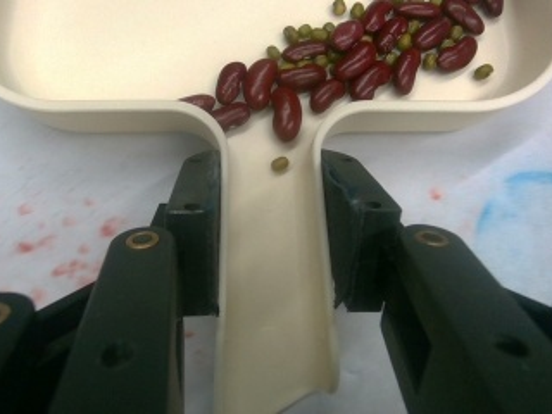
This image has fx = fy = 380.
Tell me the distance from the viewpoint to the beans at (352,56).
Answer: 10.9 centimeters
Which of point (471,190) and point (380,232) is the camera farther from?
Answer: point (471,190)
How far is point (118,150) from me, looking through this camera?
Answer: 11.3 centimeters
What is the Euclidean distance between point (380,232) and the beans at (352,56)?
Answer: 6.0 centimeters
